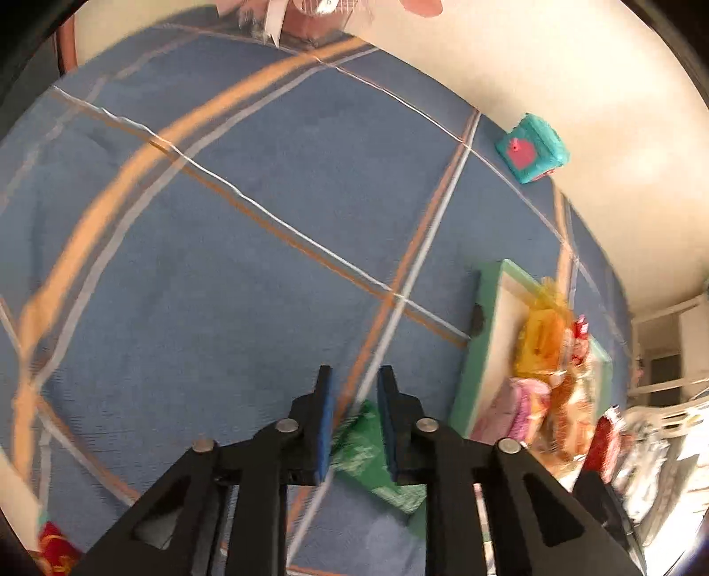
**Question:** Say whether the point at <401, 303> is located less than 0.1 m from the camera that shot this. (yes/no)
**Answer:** No

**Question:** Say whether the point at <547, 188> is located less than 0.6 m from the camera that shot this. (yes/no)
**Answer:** Yes

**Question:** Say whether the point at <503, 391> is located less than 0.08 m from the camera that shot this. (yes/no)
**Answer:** No

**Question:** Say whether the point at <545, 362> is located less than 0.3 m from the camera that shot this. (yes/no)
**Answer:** Yes

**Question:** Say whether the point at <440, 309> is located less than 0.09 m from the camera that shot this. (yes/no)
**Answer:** No

